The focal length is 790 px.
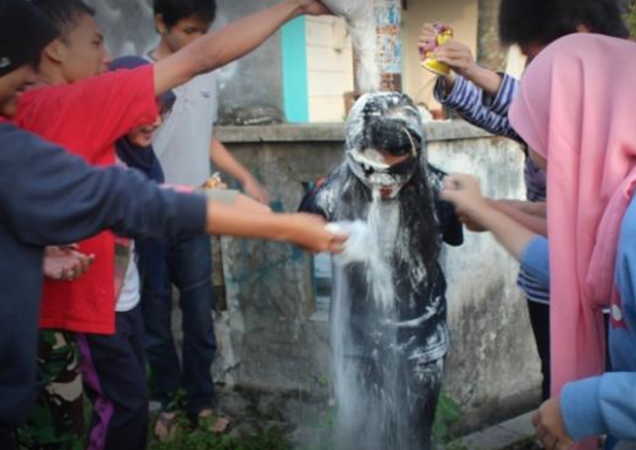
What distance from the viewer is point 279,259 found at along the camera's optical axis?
4.08 metres

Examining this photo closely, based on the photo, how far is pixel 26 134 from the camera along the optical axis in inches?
71.7

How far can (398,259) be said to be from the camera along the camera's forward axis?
2.71 meters

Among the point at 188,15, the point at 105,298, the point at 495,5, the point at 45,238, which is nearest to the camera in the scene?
the point at 45,238

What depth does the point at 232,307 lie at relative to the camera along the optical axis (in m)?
4.25

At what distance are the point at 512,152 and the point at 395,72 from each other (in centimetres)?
162

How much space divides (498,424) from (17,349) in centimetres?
295

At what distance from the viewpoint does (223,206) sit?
1.87m

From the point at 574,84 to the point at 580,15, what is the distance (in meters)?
1.05

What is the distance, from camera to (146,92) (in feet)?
7.73

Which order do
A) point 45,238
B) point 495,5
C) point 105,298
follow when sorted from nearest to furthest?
point 45,238, point 105,298, point 495,5

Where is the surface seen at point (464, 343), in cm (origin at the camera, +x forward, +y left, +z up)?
(401, -75, -60)

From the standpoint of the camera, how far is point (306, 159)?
3965mm

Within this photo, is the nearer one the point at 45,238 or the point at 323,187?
the point at 45,238

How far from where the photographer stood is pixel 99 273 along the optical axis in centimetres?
260

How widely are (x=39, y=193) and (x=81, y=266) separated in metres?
0.72

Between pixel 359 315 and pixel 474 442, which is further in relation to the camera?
pixel 474 442

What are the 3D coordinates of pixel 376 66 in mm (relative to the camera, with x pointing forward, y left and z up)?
(2742, -203, 551)

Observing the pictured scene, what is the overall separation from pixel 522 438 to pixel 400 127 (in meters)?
2.12

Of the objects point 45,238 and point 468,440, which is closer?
point 45,238

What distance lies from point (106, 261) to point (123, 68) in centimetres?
80

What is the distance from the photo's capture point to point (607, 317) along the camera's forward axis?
234cm

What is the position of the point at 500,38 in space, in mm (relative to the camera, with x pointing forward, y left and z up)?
(3189, -739, 754)
